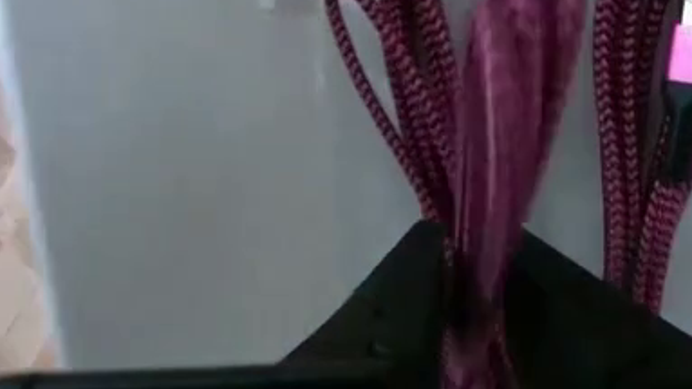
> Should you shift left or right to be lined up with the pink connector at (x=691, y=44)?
Right
